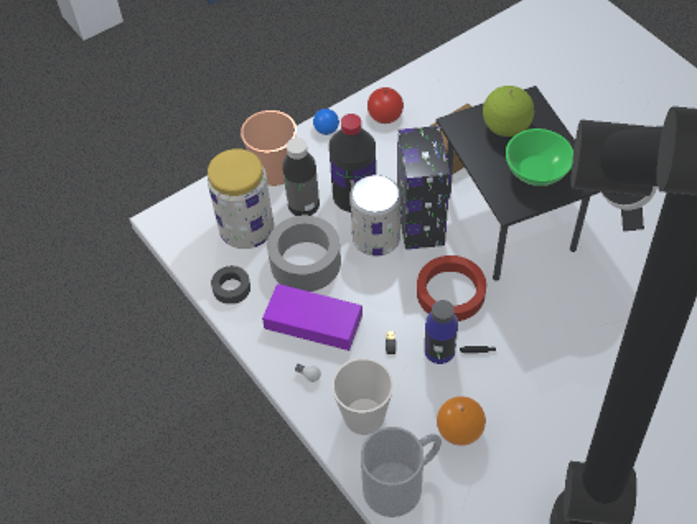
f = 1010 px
### Depth estimate for the cup at (363, 393), please.
1.38 metres

### Camera-to-pixel (450, 348) range?
1.40 metres

### I want to know how far pixel (307, 238) is from the camera.
1.55 metres

### Compute the depth of the box at (312, 317) in camera coordinates.
1.44 metres

### Please report the distance between the lens and the mug at (394, 465).
1.34 metres

### How far back from the lens is pixel (566, 511)?
1.19 metres

### What's the distance to pixel (425, 407) from the camera position?
1.39 metres

